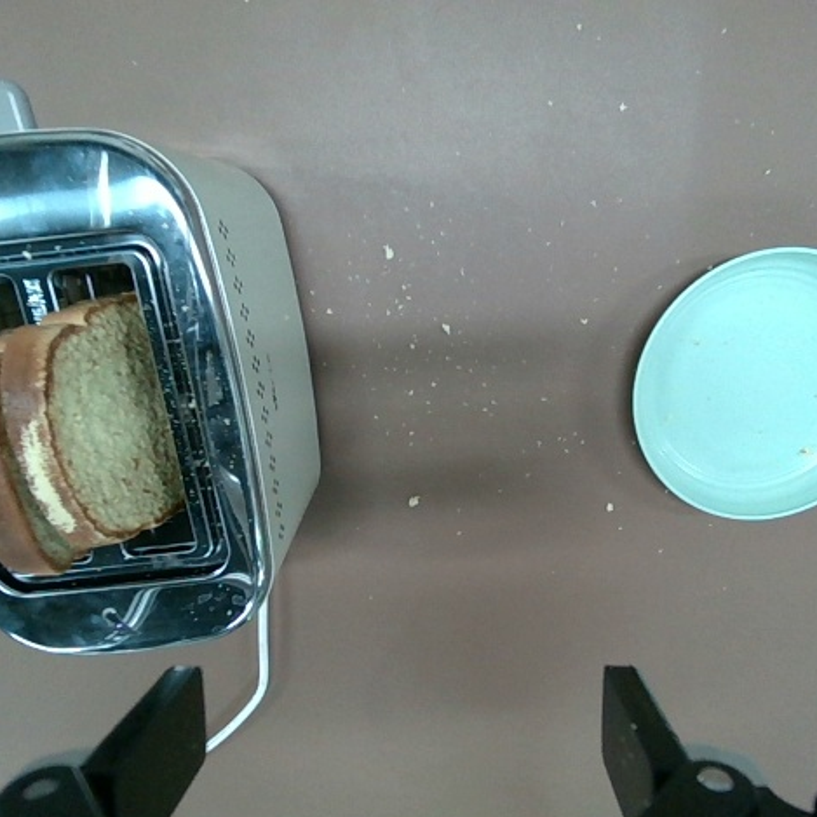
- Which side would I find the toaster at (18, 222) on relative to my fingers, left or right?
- left
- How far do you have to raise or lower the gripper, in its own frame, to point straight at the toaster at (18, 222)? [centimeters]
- up by 13.7 centimeters
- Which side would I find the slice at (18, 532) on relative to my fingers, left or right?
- left
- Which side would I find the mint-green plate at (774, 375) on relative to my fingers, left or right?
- right
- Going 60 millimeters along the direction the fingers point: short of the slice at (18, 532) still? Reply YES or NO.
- YES
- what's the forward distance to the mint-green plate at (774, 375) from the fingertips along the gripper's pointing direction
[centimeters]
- 33.7 centimeters
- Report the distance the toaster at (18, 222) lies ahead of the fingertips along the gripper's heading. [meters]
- 0.128 meters
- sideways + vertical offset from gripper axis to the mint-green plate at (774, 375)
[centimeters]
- right by 24.9 centimeters, up by 7.0 centimeters
